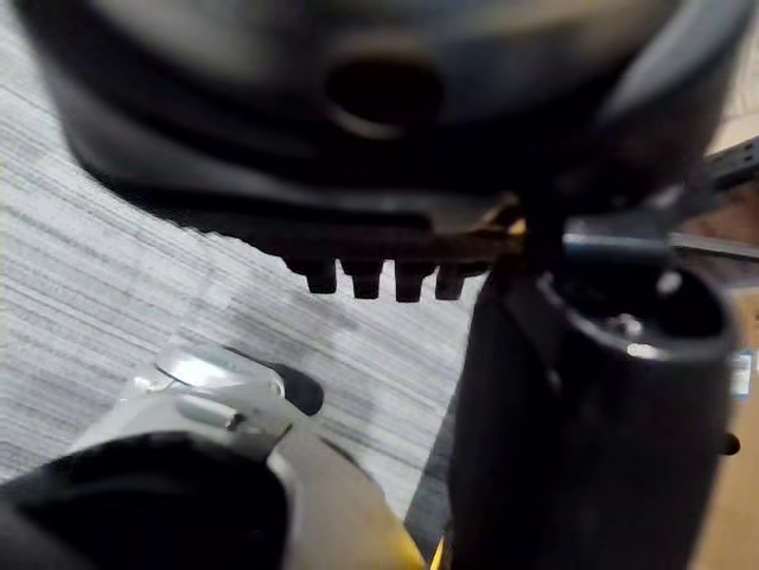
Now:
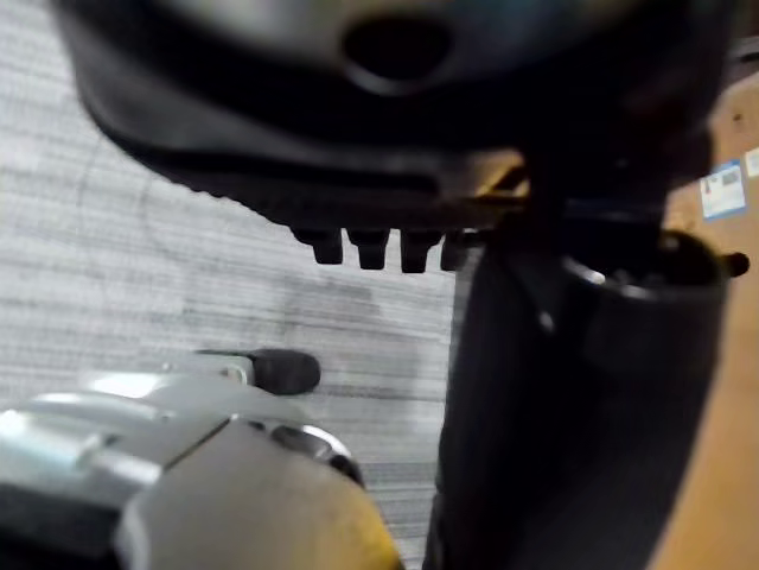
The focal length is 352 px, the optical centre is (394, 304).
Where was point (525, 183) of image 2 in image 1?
on the gripper
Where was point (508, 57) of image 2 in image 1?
on the gripper
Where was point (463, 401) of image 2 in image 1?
on the gripper
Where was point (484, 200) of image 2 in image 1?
on the gripper
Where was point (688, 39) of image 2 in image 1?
on the gripper
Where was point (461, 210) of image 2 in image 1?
on the gripper
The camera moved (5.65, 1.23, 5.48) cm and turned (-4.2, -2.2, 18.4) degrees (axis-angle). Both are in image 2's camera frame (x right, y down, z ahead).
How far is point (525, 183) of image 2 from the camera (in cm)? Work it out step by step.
Match in image 1: it moves with the camera, so can't triangulate
Depth by eye ≈ 5.5 cm
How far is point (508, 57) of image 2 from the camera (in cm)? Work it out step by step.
Match in image 1: it moves with the camera, so can't triangulate
Depth by eye ≈ 4.2 cm
